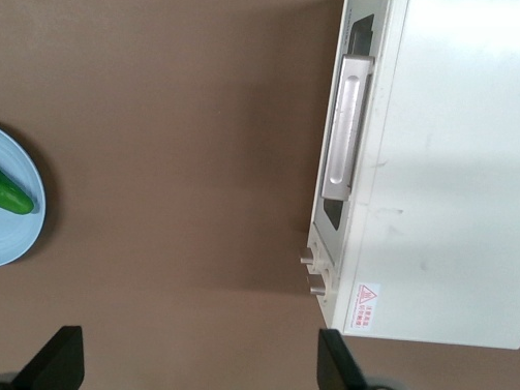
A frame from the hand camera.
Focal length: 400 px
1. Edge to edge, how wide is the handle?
1.0 inches
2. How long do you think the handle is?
5.3 inches
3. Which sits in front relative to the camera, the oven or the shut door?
the oven
